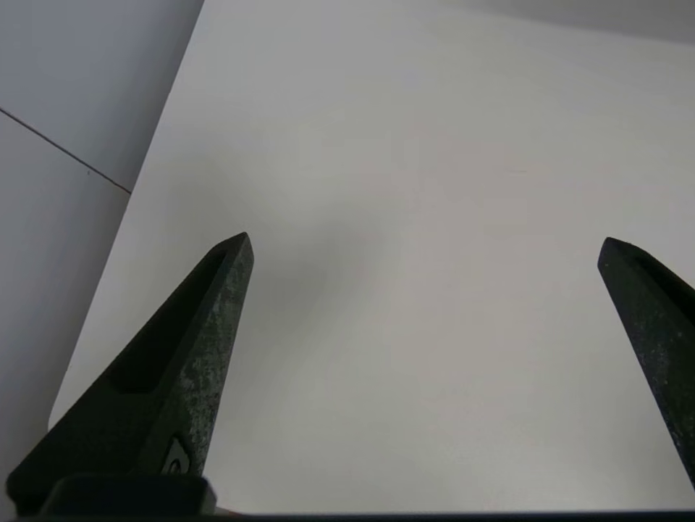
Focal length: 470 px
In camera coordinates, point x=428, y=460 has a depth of twenty-nine centimetres.
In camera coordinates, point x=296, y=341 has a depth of thirty-two centimetres.
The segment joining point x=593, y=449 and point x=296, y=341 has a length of twenty centimetres.
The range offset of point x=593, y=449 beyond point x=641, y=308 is seventeen centimetres.
